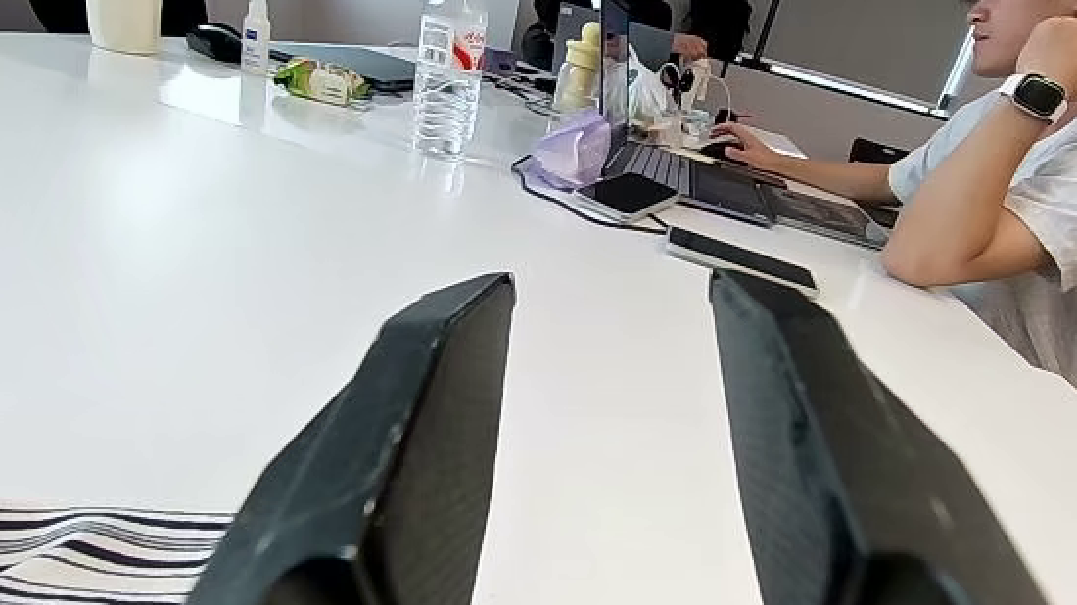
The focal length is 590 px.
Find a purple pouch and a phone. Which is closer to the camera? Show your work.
Purple pouch: at (568, 157), depth ≈ 69.5 cm
Phone: at (690, 245), depth ≈ 61.0 cm
Depths: 61.0 < 69.5
Closer to the camera: phone
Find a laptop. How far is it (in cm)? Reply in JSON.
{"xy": [729, 196], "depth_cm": 87.7}
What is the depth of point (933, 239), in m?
0.699
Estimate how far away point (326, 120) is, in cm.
71.5
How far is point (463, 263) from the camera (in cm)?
44.4
